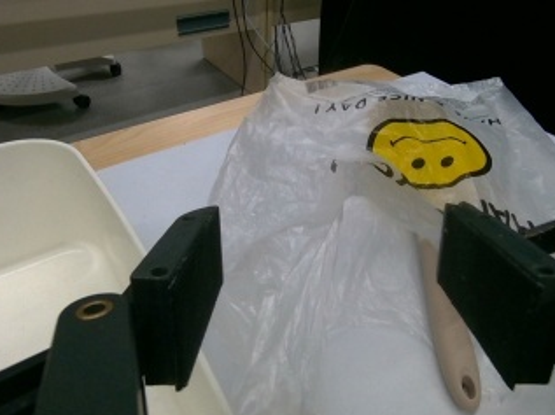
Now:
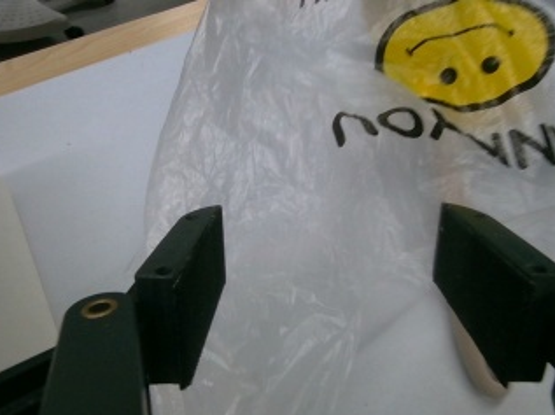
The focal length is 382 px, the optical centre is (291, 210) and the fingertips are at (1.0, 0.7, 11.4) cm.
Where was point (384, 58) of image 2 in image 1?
[373, 144]
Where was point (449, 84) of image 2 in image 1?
[418, 168]
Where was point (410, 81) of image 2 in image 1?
[391, 161]
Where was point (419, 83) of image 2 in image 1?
[397, 164]
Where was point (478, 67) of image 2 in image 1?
[439, 161]
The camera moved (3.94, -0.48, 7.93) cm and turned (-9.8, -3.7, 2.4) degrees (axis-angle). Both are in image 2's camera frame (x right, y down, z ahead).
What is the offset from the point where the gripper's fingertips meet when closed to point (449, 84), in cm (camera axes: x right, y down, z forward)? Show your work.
Same point in image 1: (418, 168)
Lens distortion: small
Without the rotation = (418, 168) rotated by (9.8, 3.7, -2.4) degrees = (448, 92)
Parallax in y = 92 - 84 = 8 px, too small to triangulate
Depth by eye ≈ 26.5 cm
Right of the camera ≈ 11.1 cm
Down from the camera ≈ -8.8 cm
Offset = (right, down, depth) - fingertips = (11.1, -8.8, 26.5) - (1.0, 0.7, 11.4) = (10.1, -9.5, 15.1) cm
Would closing now pinch that exact spot? no
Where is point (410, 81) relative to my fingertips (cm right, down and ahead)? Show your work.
Same point in image 1: (391, 161)
Lens distortion: small
Without the rotation = (391, 161) rotated by (9.8, 3.7, -2.4) degrees = (419, 86)
Parallax in x = 419 - 410 = 9 px, too small to triangulate
Depth by eye ≈ 27.2 cm
Right of the camera ≈ 8.6 cm
Down from the camera ≈ -9.3 cm
Offset = (right, down, depth) - fingertips = (8.6, -9.3, 27.2) - (1.0, 0.7, 11.4) = (7.6, -10.0, 15.8) cm
Would closing now pinch that exact spot? no
